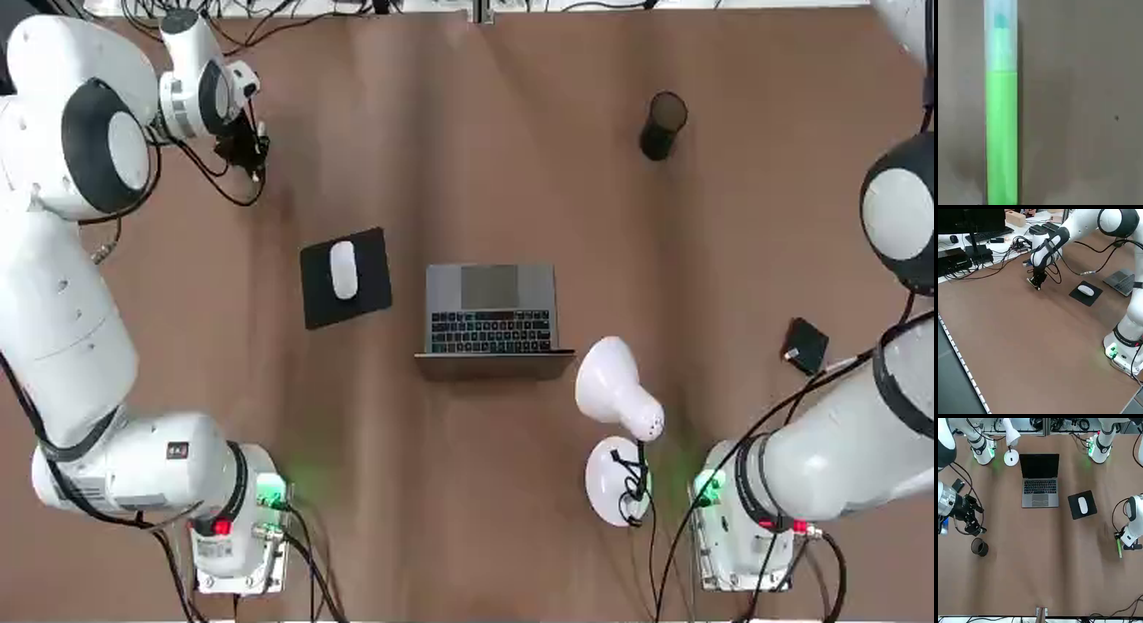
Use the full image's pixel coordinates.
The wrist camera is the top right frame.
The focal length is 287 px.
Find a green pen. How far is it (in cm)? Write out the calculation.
Location: (1002, 139)
Opposite edges: (985, 122), (1018, 122)
Size in the image = 1018 - 985 = 33 px
Actual size ≈ 1.5 cm
Distance = focal length * actual size / size in the image = 287 * 1.5 / 33 = 13.0 cm
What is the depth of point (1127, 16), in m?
0.14
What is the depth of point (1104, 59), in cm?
14.4
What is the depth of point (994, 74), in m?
0.13
